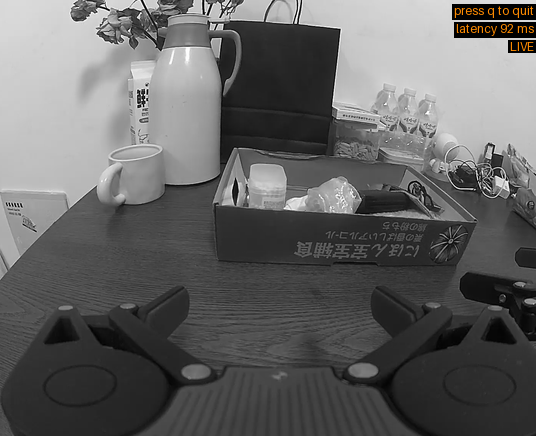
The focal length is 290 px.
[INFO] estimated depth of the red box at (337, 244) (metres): 0.304
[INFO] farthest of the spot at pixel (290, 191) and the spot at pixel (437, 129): spot at pixel (437, 129)
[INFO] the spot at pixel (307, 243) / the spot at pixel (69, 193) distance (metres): 0.865
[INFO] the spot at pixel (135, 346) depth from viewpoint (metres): 0.072
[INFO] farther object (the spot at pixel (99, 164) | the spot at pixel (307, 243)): spot at pixel (99, 164)
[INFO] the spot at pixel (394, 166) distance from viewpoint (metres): 0.493
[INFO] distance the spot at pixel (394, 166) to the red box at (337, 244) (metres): 0.278
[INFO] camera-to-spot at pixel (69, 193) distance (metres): 0.790
